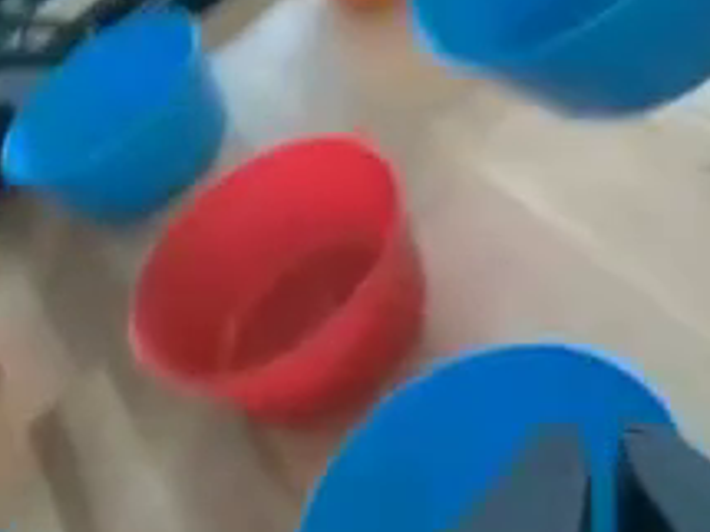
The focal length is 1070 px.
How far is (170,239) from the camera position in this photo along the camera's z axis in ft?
1.496

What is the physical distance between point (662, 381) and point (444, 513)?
3.24 inches

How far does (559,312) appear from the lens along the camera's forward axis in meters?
0.382

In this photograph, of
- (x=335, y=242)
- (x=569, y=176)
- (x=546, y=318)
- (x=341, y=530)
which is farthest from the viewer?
(x=335, y=242)

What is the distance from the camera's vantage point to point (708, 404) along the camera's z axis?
325 millimetres

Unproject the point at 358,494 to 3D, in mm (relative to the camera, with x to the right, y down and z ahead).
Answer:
(2, 69, 329)

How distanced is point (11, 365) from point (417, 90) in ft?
0.775

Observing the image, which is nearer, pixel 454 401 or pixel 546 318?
pixel 454 401

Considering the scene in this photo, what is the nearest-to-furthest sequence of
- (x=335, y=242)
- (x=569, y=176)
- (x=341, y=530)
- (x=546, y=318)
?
1. (x=341, y=530)
2. (x=546, y=318)
3. (x=569, y=176)
4. (x=335, y=242)

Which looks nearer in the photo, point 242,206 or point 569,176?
point 569,176

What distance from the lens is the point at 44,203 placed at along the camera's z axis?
632 millimetres

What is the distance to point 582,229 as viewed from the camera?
1.315ft

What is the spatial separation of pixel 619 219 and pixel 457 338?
0.246 feet

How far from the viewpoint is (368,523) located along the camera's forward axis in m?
0.330

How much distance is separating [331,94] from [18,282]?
192mm

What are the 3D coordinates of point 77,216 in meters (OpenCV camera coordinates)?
(-0.145, -0.026, 0.600)

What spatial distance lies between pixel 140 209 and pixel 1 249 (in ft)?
0.340

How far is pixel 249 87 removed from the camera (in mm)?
599

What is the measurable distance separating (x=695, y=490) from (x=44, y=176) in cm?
50.2

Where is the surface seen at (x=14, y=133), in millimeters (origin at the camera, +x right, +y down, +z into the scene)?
(-177, -70, 600)

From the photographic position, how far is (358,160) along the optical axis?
1.401 feet

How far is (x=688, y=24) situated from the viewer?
0.821ft

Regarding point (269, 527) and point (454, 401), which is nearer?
point (454, 401)
